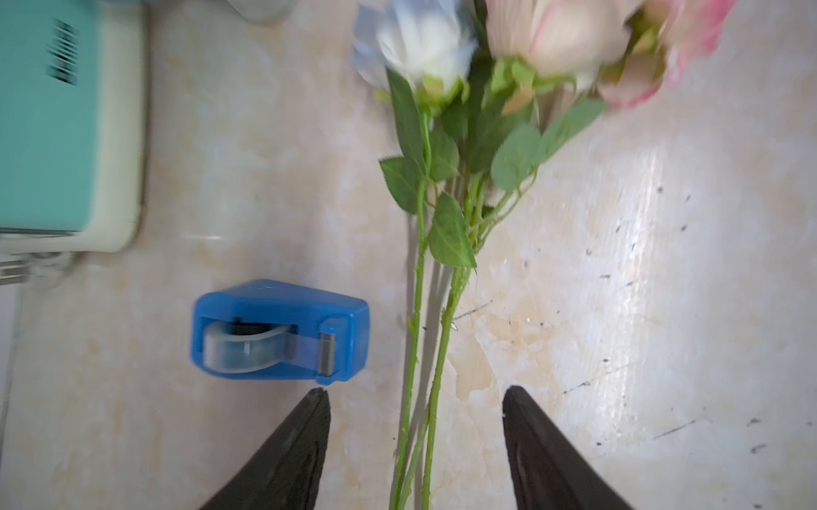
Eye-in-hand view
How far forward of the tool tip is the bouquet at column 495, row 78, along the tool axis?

11.6 centimetres

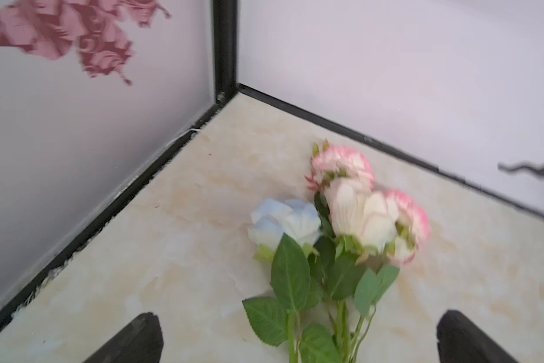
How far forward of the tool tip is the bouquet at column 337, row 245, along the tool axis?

16.4 centimetres

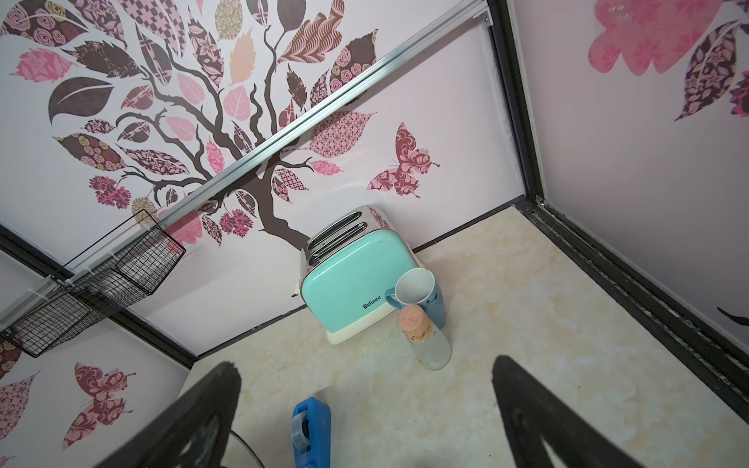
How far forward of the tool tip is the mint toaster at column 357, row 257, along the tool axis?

39.3 centimetres

